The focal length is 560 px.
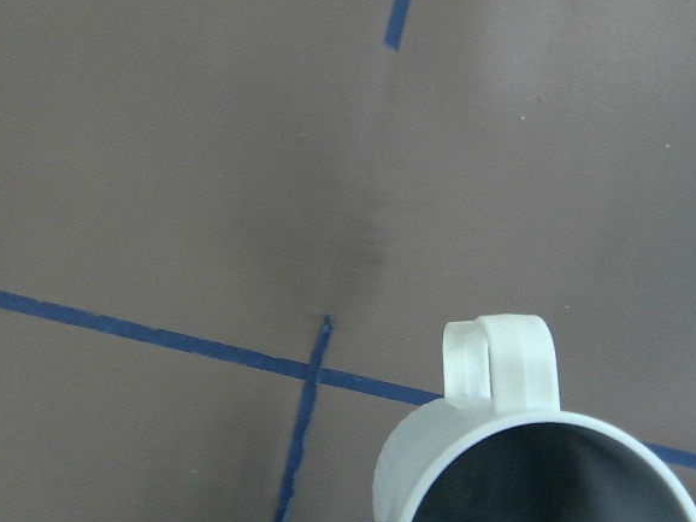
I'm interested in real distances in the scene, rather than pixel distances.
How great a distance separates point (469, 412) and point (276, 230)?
0.19 m

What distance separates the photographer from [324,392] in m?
0.34

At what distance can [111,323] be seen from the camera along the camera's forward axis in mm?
325

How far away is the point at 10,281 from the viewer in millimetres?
320

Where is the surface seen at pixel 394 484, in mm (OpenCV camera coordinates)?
(15, 70, 176)

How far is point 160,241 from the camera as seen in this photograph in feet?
1.07

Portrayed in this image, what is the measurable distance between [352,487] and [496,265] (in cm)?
16.1

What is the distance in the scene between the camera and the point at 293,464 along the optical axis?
337mm

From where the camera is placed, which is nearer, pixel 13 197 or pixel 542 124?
pixel 13 197

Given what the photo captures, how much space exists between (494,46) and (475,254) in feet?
0.42

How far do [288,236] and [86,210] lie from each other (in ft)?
0.38

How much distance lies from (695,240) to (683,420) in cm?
11.6

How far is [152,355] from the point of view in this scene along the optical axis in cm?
32.8

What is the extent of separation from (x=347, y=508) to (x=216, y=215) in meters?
0.19

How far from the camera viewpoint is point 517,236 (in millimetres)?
345

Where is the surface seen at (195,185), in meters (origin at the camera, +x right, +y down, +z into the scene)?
(-0.089, -0.044, 0.327)

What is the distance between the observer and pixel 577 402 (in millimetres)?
351

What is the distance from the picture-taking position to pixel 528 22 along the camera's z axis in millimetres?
341

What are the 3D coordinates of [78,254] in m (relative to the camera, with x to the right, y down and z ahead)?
(-0.154, -0.003, 0.323)
